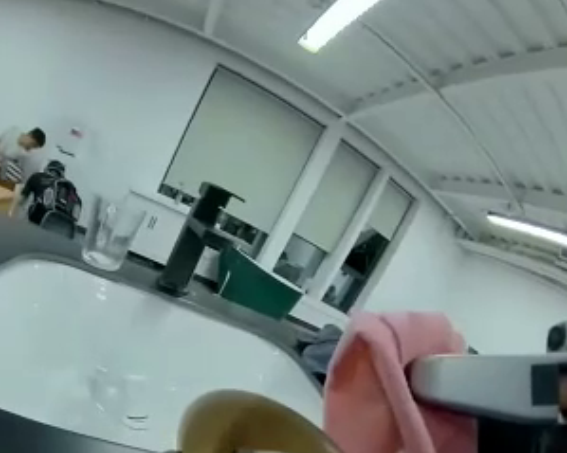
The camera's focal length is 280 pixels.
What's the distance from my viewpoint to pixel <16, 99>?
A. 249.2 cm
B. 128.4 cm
A
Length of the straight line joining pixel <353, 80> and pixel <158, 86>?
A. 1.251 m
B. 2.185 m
B
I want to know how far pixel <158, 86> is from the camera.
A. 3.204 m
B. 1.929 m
A
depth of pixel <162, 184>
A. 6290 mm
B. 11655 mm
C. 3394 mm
C
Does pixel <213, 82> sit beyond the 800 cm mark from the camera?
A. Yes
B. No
B
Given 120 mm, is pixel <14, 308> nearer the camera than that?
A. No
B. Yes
A
